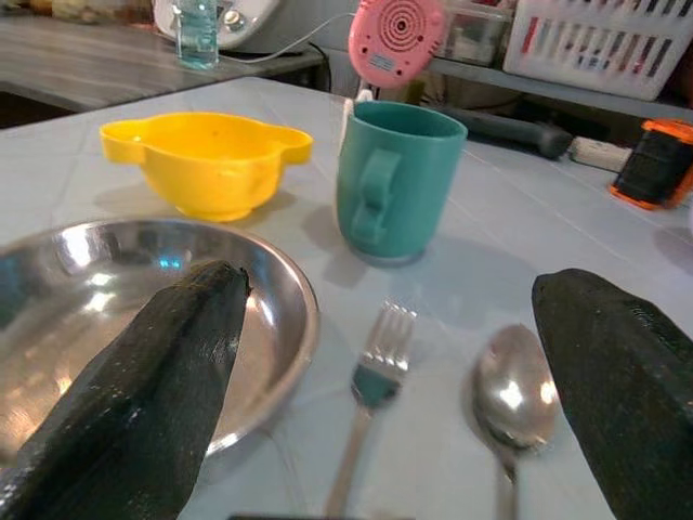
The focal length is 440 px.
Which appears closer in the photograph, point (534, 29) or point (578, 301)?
point (578, 301)

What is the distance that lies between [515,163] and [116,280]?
489 millimetres

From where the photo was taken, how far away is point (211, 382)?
7.8 cm

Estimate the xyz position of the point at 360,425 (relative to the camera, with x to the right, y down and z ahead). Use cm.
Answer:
(0.6, 7.5, 19.3)

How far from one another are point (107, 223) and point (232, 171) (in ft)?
0.263

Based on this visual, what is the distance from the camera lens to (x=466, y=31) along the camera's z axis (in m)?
0.681

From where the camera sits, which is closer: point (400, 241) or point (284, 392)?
point (284, 392)

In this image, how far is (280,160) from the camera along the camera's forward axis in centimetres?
31.3

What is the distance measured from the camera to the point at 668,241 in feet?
1.406

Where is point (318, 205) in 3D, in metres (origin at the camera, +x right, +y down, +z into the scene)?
(-0.024, -0.042, 0.374)

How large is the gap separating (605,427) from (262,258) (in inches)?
7.47

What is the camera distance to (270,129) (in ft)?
1.181

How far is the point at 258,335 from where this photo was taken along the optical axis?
218mm

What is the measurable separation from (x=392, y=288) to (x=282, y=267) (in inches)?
3.40

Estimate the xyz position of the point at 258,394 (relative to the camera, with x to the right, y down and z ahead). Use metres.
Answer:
(-0.039, 0.061, 0.192)

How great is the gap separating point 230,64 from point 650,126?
2.248 feet

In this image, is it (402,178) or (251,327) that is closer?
(251,327)

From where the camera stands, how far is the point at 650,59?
1.943 feet

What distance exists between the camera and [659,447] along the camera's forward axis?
61 mm

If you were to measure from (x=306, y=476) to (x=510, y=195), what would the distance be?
0.379 metres

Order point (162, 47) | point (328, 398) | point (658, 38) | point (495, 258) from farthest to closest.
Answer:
point (162, 47), point (658, 38), point (495, 258), point (328, 398)

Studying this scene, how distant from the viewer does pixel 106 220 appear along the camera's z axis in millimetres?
240

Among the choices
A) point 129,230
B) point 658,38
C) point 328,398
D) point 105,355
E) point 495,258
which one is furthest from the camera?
point 658,38
